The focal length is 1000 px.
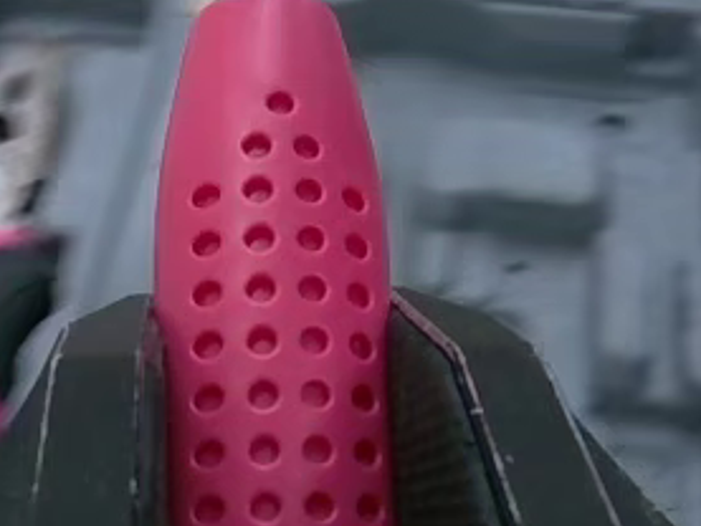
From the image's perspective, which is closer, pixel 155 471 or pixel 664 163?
pixel 155 471

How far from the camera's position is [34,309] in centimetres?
19.0

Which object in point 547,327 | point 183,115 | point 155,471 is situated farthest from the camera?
point 547,327

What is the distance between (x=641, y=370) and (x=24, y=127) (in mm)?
138

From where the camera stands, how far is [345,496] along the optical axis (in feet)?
0.272

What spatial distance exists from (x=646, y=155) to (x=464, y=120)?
0.039 m

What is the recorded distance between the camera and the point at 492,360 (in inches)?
2.96

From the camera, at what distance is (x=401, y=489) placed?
83 mm

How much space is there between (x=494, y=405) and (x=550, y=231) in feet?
0.453

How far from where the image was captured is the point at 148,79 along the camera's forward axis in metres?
0.242

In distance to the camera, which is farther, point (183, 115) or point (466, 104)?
point (466, 104)

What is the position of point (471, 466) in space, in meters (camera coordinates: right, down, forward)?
(0.008, 0.014, 0.066)

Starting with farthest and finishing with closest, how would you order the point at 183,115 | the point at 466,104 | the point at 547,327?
1. the point at 466,104
2. the point at 547,327
3. the point at 183,115

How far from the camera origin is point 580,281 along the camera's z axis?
7.79 inches

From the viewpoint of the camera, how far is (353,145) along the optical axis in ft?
0.328

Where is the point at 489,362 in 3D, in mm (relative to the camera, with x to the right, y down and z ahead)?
(10, 7, 75)

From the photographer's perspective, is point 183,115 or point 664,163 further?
point 664,163

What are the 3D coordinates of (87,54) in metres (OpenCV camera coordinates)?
(-0.066, -0.052, 0.248)

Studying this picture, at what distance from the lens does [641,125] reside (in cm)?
22.8

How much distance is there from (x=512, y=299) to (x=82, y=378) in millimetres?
137

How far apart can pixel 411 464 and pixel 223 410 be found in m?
0.016

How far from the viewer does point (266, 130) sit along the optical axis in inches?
3.79

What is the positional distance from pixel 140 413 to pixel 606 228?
0.153 m
